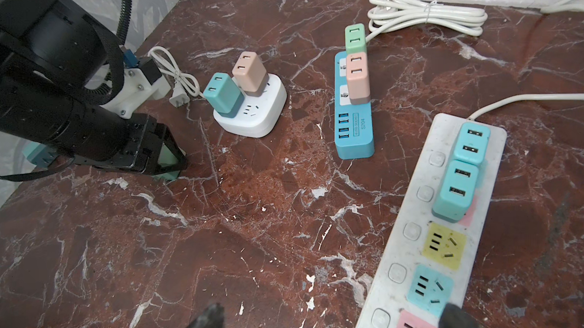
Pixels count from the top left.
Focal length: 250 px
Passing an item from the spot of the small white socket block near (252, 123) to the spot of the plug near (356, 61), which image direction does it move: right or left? Right.
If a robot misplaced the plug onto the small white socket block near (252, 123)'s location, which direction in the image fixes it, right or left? Right.
